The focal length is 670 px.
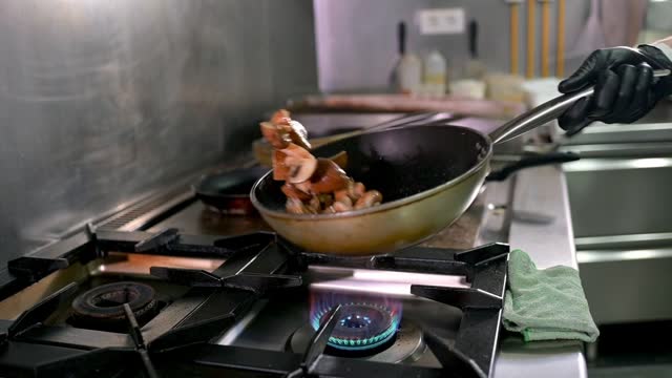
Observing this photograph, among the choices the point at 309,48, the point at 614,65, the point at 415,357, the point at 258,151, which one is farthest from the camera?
the point at 309,48

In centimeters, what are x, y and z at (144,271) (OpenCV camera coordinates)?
(-25, 11, 89)

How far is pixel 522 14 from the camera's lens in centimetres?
215

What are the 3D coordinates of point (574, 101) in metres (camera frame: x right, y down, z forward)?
(0.29, -0.11, 0.83)

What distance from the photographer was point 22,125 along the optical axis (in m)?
0.85

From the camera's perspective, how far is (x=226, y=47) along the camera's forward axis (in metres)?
1.40

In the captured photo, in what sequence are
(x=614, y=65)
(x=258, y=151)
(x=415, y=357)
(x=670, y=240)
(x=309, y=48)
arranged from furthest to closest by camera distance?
(x=309, y=48) > (x=670, y=240) > (x=258, y=151) > (x=614, y=65) > (x=415, y=357)

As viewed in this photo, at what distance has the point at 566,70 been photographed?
7.13ft

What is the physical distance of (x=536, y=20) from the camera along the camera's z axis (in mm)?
2146

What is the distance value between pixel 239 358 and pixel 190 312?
11cm

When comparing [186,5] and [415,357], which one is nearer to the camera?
[415,357]

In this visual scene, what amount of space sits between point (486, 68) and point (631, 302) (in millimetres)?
852

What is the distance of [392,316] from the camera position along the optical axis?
0.70 meters

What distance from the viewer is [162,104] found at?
117 centimetres

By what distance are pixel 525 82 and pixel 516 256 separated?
142 cm

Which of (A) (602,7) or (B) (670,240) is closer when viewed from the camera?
(B) (670,240)

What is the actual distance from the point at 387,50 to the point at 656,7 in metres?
0.82

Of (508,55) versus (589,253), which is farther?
(508,55)

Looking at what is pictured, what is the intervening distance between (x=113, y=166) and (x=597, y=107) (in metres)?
0.71

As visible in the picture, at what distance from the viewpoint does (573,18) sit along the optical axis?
2.14m

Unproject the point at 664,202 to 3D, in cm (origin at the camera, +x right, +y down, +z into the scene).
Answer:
(81, 3, 168)

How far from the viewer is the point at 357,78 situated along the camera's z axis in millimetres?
2234

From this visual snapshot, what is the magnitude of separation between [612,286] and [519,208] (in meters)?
0.82
